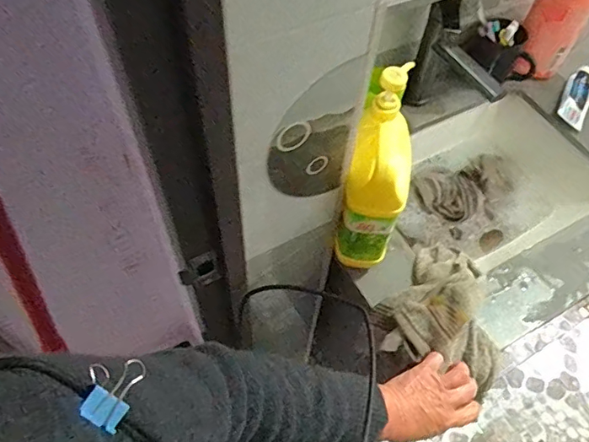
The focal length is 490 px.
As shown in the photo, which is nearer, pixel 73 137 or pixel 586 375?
pixel 73 137

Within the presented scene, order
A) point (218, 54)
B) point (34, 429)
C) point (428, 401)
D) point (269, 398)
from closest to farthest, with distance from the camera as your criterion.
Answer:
point (34, 429) → point (218, 54) → point (269, 398) → point (428, 401)

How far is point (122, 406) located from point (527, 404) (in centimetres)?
141.2

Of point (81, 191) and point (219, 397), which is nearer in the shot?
point (219, 397)

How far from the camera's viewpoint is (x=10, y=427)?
0.655 ft

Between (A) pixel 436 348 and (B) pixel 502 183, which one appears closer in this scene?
(A) pixel 436 348

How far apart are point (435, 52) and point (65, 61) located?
608 millimetres

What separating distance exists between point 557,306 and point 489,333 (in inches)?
4.73

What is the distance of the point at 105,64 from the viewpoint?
438 mm

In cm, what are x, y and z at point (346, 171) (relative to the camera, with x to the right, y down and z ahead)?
(5.9, -5.6, 55.3)

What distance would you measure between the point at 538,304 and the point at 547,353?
92.6 cm

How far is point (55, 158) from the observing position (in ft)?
2.041

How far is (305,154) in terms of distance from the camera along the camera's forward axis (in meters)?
0.481

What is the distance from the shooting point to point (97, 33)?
1.210 feet

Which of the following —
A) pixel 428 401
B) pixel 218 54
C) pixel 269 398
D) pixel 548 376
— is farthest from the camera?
pixel 548 376

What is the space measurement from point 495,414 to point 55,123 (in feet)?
4.328

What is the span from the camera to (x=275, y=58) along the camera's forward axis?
364mm

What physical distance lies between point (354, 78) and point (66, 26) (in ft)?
0.758

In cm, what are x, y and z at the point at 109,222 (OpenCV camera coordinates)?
(-30.3, 0.2, 81.0)

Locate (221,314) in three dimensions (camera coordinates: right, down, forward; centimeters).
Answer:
(-8.0, 10.1, 53.3)

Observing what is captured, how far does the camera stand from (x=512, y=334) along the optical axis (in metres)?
0.651

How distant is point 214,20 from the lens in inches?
10.92

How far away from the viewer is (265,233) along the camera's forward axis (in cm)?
55.4
